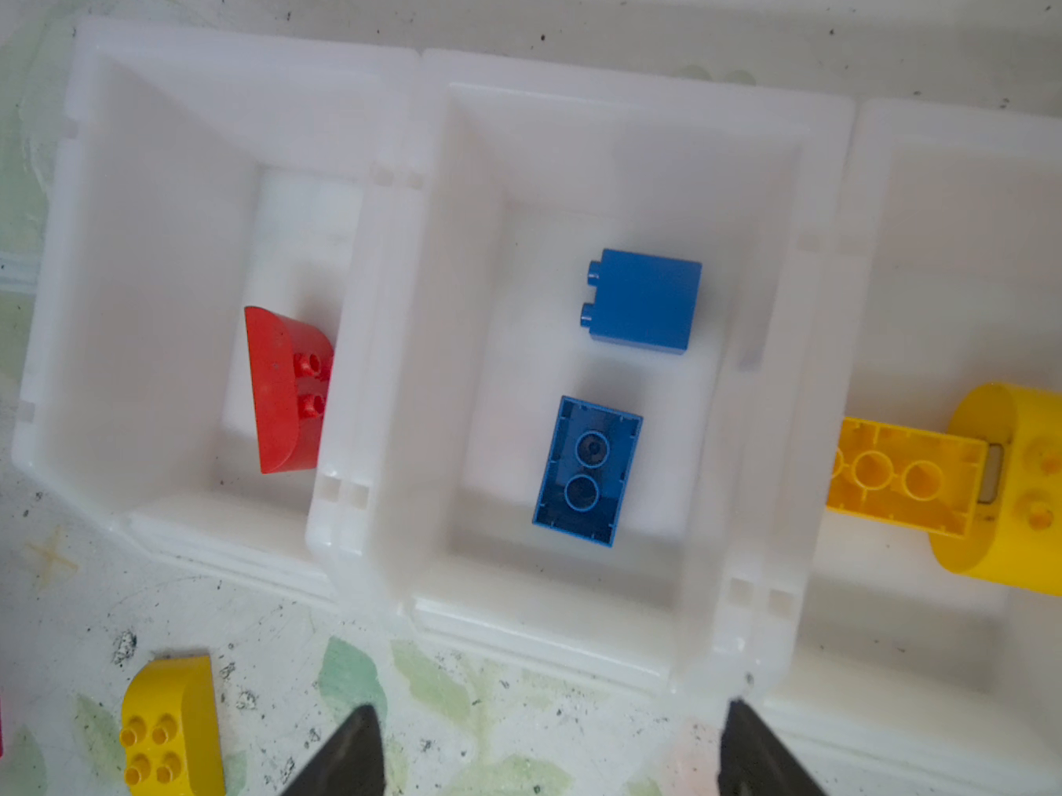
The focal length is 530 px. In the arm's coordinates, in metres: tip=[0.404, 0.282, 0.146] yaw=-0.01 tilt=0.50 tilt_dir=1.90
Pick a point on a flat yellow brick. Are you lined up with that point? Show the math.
Flat yellow brick: at (895, 476)
Where the gripper would land: (601, 557)
Error right in the picture: about 0.105 m
Error up in the picture: about 0.035 m
Picture right, in the arm's axes = (cos(yaw), sin(yaw)) = (cos(-0.01), sin(-0.01)) = (1.000, -0.010)
Picture up, in the arm's axes = (-sin(yaw), cos(yaw)) = (0.010, 1.000)
Move = error right * picture right + error up * picture up = 0.105 * (1.000, -0.010) + 0.035 * (0.010, 1.000) = (0.105, 0.034) m
New position = tip + move = (0.404, 0.282) + (0.105, 0.034) = (0.509, 0.316) m
Length of the move = sqrt(0.105^2 + 0.034^2) = 0.110 m
Lined up (within 0.02 m)? 0.110 >= 0.02, so no
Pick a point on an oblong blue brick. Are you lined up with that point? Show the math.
Oblong blue brick: at (587, 472)
Where the gripper would land: (601, 557)
Error right in the picture: about -0.003 m
Error up in the picture: about 0.035 m
Picture right, in the arm's axes = (cos(yaw), sin(yaw)) = (cos(-0.01), sin(-0.01)) = (1.000, -0.010)
Picture up, in the arm's axes = (-sin(yaw), cos(yaw)) = (0.010, 1.000)
Move = error right * picture right + error up * picture up = -0.003 * (1.000, -0.010) + 0.035 * (0.010, 1.000) = (-0.003, 0.035) m
New position = tip + move = (0.404, 0.282) + (-0.003, 0.035) = (0.401, 0.317) m
Length of the move = sqrt((-0.003)^2 + 0.035^2) = 0.035 m
Lined up (within 0.02 m)? 0.035 >= 0.02, so no
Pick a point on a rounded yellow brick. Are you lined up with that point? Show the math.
Rounded yellow brick: at (1034, 487)
Where the gripper would land: (601, 557)
Error right in the picture: about 0.137 m
Error up in the picture: about 0.033 m
Picture right, in the arm's axes = (cos(yaw), sin(yaw)) = (cos(-0.01), sin(-0.01)) = (1.000, -0.010)
Picture up, in the arm's axes = (-sin(yaw), cos(yaw)) = (0.010, 1.000)
Move = error right * picture right + error up * picture up = 0.137 * (1.000, -0.010) + 0.033 * (0.010, 1.000) = (0.137, 0.032) m
New position = tip + move = (0.404, 0.282) + (0.137, 0.032) = (0.541, 0.314) m
Length of the move = sqrt(0.137^2 + 0.032^2) = 0.141 m
Lined up (within 0.02 m)? 0.141 >= 0.02, so no
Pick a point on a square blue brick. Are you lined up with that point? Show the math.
Square blue brick: at (644, 301)
Where the gripper would land: (601, 557)
Error right in the picture: about 0.019 m
Error up in the picture: about 0.096 m
Picture right, in the arm's axes = (cos(yaw), sin(yaw)) = (cos(-0.01), sin(-0.01)) = (1.000, -0.010)
Picture up, in the arm's axes = (-sin(yaw), cos(yaw)) = (0.010, 1.000)
Move = error right * picture right + error up * picture up = 0.019 * (1.000, -0.010) + 0.096 * (0.010, 1.000) = (0.020, 0.096) m
New position = tip + move = (0.404, 0.282) + (0.020, 0.096) = (0.424, 0.378) m
Length of the move = sqrt(0.020^2 + 0.096^2) = 0.098 m
Lined up (within 0.02 m)? 0.098 >= 0.02, so no
